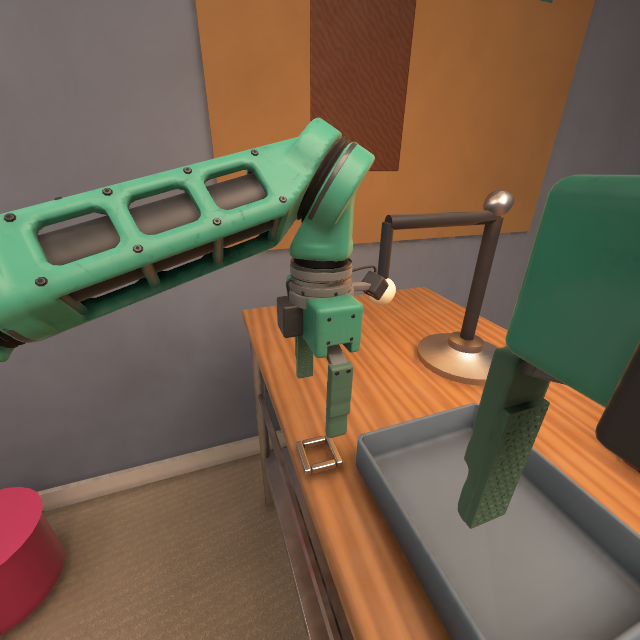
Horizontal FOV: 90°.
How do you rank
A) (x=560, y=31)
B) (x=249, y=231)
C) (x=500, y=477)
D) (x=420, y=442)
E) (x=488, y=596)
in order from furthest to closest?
(x=560, y=31) > (x=420, y=442) > (x=488, y=596) > (x=249, y=231) > (x=500, y=477)

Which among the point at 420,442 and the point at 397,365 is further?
the point at 397,365

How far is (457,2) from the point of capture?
1.017m

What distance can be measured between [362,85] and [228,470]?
1563 millimetres

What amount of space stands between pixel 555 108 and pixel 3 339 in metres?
1.814

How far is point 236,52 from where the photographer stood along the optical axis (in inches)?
34.61

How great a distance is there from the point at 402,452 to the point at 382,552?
0.140 meters

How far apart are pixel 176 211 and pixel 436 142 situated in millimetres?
1242

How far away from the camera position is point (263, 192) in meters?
0.247

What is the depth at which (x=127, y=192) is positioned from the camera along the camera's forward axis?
208 millimetres

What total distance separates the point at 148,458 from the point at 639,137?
105.67 inches

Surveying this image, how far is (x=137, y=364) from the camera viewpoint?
3.784 ft

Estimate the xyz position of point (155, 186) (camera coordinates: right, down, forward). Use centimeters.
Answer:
(-11.0, -8.9, 21.5)

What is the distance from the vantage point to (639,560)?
31.6 cm

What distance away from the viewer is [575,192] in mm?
78

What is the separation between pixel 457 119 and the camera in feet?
3.860

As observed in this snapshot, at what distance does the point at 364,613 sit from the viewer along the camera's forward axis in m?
0.303

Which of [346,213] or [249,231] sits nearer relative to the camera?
[249,231]

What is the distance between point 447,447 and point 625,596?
211 mm

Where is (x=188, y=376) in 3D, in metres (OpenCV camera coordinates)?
(-0.509, 0.219, 1.242)

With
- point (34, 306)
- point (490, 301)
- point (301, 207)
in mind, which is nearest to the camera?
point (34, 306)

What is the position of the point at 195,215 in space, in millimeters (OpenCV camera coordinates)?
(-88, -74, 227)
